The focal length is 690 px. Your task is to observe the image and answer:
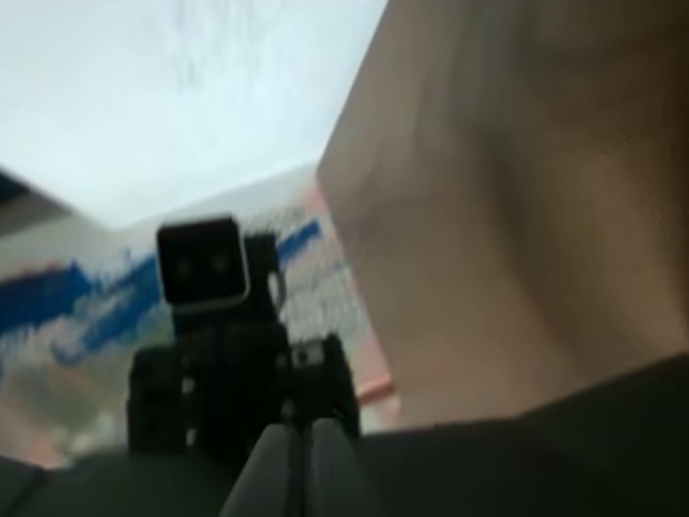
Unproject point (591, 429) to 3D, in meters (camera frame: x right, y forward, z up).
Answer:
(0.077, 0.225, -0.054)

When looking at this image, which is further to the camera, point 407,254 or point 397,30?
point 407,254

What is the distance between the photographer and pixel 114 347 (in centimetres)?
119.3

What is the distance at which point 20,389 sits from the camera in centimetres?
116.2

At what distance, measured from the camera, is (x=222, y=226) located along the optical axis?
32.9 cm

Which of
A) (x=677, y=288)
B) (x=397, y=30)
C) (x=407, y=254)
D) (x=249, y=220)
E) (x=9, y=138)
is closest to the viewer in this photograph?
(x=677, y=288)

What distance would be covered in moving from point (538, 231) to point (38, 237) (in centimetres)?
102.4

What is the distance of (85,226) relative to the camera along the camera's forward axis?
3.912ft

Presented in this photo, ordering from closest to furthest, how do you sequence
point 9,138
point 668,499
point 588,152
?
1. point 668,499
2. point 588,152
3. point 9,138

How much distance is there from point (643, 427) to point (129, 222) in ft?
3.615

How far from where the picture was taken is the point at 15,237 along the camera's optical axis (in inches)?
46.02

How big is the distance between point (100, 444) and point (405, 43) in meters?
0.973

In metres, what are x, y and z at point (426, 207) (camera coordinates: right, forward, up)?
(0.066, 0.561, 0.042)

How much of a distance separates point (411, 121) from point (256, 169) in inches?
26.30

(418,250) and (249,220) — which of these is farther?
(249,220)

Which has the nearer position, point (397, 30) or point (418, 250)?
point (397, 30)

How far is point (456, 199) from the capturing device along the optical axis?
0.491m

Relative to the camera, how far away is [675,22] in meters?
0.231

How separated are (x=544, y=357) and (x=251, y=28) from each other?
13.11 inches

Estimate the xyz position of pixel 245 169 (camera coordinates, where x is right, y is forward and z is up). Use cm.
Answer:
(-16.6, 112.4, 14.8)

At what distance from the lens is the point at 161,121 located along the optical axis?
70.3 centimetres

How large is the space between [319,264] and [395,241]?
0.575 metres

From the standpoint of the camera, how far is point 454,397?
700mm
